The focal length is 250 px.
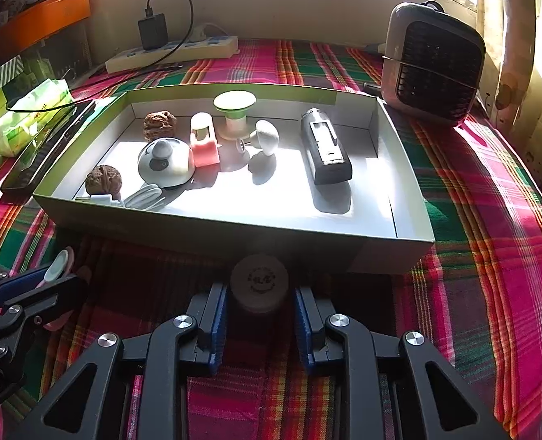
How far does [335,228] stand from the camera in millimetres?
149

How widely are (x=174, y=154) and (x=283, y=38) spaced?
0.444 m

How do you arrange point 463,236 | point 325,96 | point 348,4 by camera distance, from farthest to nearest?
point 348,4 > point 325,96 > point 463,236

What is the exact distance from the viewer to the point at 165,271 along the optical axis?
0.131m

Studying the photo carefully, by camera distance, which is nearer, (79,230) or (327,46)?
(79,230)

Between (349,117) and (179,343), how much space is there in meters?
0.215

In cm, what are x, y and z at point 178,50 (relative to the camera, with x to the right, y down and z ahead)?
(-15.2, -28.6, 33.4)

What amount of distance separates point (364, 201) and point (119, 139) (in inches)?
8.78

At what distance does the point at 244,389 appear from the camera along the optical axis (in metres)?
0.096

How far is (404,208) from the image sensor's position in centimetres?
14.1

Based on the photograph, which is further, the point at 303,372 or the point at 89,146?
the point at 89,146

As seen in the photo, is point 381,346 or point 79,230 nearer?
point 381,346

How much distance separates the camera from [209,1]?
1.183ft

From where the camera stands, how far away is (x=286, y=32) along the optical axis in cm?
42.2

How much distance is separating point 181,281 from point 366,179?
142 mm

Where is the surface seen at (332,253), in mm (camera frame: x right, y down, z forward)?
(29, 16, 116)

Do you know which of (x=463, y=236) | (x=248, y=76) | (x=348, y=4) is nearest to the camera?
(x=463, y=236)

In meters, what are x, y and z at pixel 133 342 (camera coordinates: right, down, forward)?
(-0.046, 0.043, 0.070)

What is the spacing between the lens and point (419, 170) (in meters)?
0.189

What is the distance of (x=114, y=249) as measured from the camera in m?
0.136

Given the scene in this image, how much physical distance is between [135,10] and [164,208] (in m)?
0.544

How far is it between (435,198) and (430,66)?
0.145 metres

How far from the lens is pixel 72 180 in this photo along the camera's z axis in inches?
5.93
